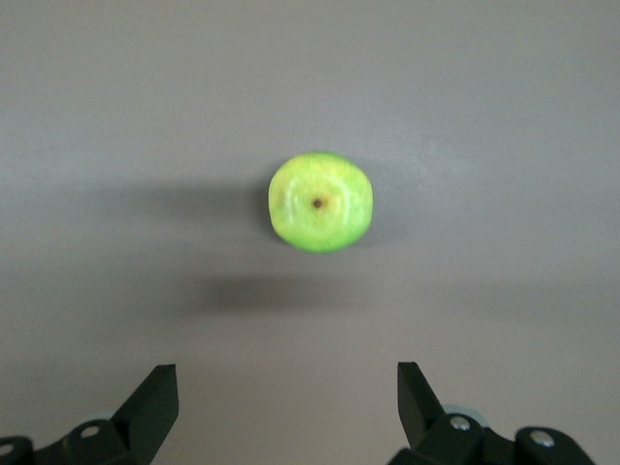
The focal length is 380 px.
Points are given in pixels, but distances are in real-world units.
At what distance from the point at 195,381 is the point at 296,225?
0.19 meters

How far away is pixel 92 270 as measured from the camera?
0.34 m

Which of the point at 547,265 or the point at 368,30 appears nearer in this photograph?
the point at 368,30

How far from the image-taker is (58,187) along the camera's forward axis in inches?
12.92

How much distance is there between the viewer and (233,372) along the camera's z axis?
1.141ft

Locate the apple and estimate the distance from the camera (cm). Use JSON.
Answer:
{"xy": [320, 202], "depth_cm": 26.5}

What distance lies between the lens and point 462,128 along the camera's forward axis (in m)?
0.32

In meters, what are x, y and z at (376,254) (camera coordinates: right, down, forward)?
(0.057, 0.018, 0.334)

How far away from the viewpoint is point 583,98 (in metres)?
0.32

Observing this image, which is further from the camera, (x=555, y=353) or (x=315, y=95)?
(x=555, y=353)

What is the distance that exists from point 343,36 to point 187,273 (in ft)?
0.81

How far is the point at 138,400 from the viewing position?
0.394 ft

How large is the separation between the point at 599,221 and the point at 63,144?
0.47 meters

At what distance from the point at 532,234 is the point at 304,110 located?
0.749 ft

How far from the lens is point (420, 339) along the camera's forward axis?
1.126ft

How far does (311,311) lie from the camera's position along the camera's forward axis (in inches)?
13.41

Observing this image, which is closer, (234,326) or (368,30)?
(368,30)

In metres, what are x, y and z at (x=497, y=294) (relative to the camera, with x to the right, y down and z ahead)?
(0.168, 0.055, 0.338)
